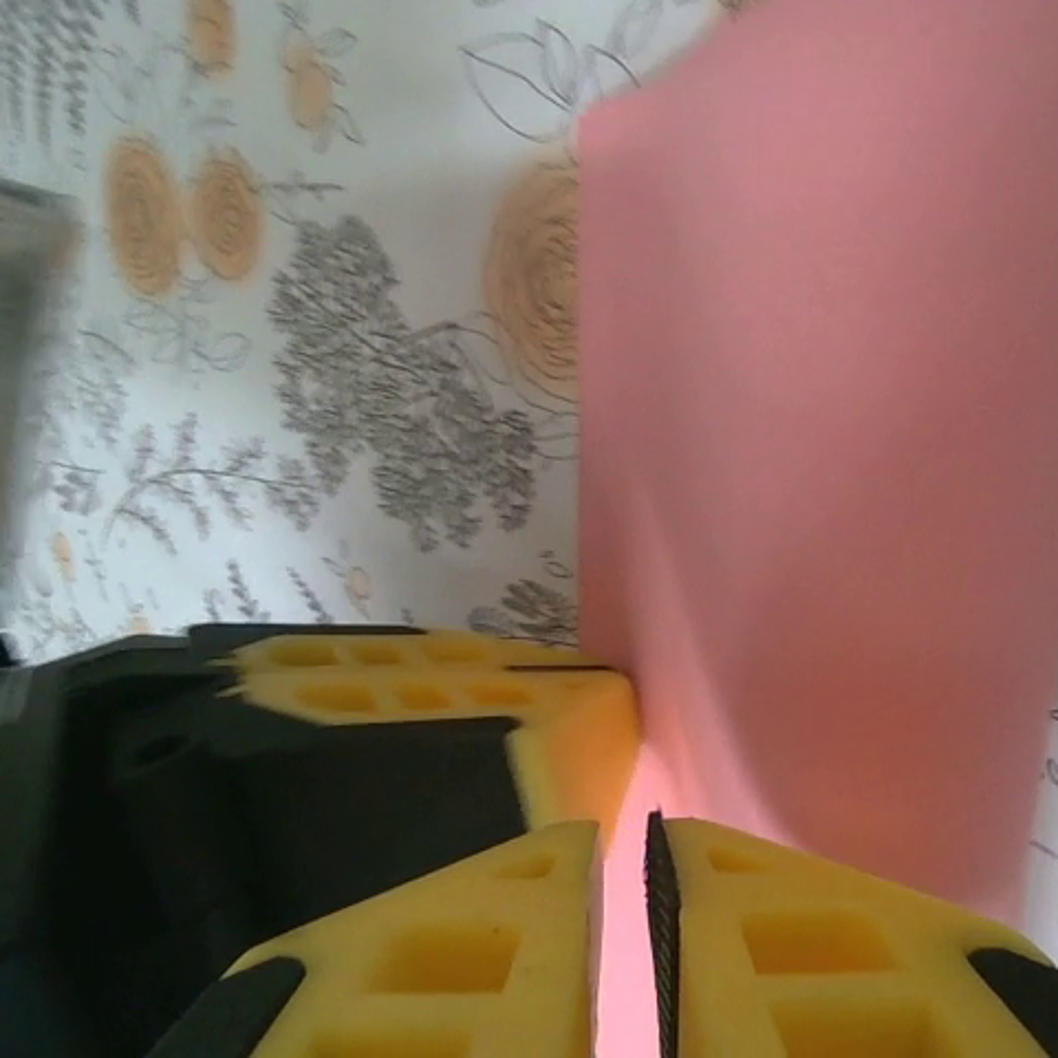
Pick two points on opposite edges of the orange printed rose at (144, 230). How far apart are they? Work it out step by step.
Physical span ≈ 3.8 cm
Endpoints: (140, 139), (147, 293)
Span in pixels = √((147 − 140)² + (293 − 139)²) = 154 px
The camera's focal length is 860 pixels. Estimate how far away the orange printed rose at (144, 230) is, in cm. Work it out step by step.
Depth = focal length × physical span ÷ span in pixels = 860 × 3.8 ÷ 154 = 21.2 cm
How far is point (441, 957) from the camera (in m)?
0.071
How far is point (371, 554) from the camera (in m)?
0.192
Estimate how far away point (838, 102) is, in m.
0.108
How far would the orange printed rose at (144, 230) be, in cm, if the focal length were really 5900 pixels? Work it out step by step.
Depth = focal length × physical span ÷ span in pixels = 5900 × 3.8 ÷ 154 = 145.6 cm
